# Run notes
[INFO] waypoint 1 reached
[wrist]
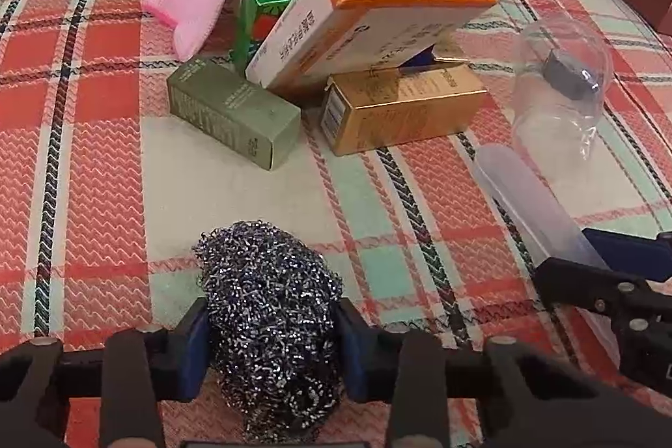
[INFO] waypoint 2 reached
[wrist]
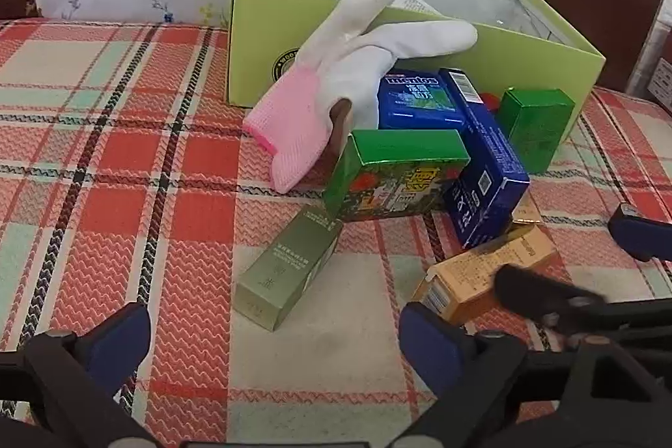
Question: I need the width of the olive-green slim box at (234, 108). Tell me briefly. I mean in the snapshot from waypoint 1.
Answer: Roughly 1.2 inches.

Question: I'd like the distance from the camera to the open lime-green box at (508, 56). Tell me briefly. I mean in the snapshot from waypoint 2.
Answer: The open lime-green box at (508, 56) sits about 11.5 inches away.

